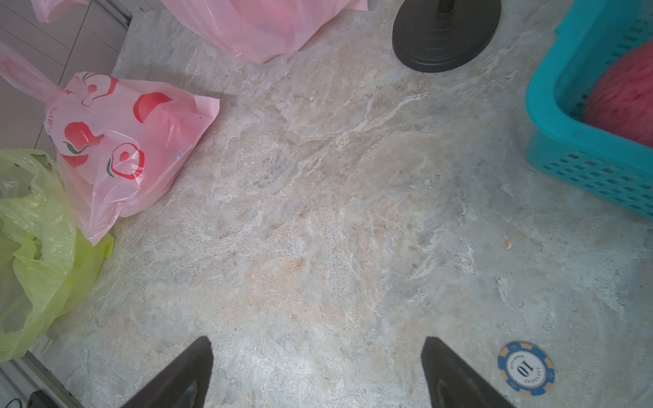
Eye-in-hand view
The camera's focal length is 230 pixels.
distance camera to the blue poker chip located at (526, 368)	0.207 m.
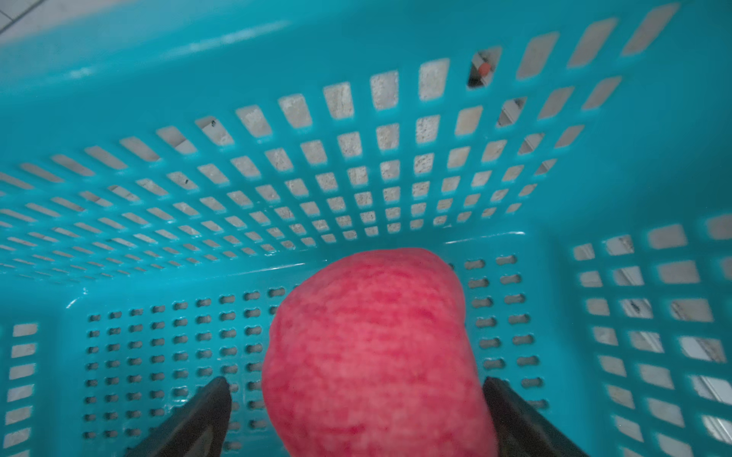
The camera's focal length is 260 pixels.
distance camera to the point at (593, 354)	0.110 m.
